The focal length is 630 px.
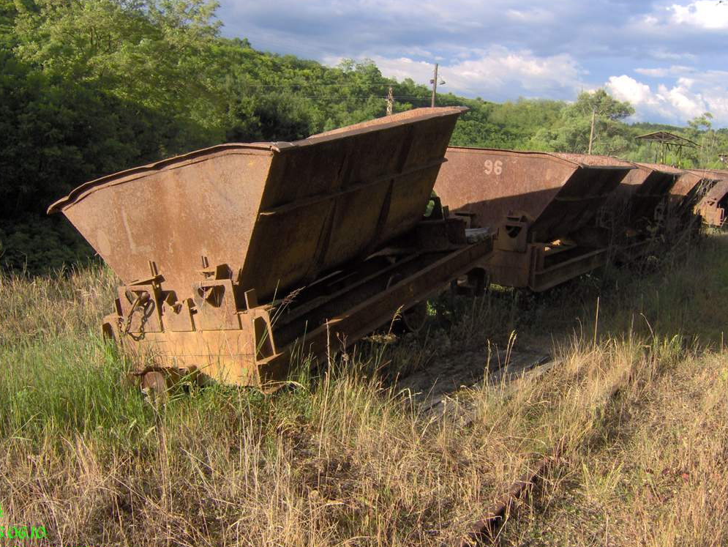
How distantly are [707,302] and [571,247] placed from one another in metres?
1.97

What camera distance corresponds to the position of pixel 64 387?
159 inches

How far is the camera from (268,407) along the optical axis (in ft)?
13.7

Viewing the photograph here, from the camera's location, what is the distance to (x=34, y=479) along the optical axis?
3186mm

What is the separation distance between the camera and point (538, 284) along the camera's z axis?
25.6 feet

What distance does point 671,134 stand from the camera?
38.1 m

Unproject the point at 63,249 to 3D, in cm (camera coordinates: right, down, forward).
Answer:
(-648, -52, 1354)

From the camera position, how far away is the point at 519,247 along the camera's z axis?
7.77m

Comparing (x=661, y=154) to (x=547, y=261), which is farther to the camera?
(x=661, y=154)

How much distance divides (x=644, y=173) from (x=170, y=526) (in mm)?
10377

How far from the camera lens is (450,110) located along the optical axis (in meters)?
6.41

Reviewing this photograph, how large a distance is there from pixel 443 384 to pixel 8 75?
12959mm

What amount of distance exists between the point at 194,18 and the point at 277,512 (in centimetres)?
3200

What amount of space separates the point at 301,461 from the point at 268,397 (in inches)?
26.3

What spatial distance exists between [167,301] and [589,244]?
7.44m

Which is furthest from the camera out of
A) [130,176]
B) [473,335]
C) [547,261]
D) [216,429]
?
[547,261]

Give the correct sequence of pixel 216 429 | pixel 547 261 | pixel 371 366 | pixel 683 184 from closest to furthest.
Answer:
pixel 216 429, pixel 371 366, pixel 547 261, pixel 683 184

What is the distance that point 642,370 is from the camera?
580 cm

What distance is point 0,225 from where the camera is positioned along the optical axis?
1335 centimetres

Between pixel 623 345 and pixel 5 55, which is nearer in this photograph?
pixel 623 345

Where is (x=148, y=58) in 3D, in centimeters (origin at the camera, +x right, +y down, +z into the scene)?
(-750, -750, 2200)

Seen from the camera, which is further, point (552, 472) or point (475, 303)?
point (475, 303)

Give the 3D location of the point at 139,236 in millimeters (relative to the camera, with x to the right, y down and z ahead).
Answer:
(-1699, -282, 4753)
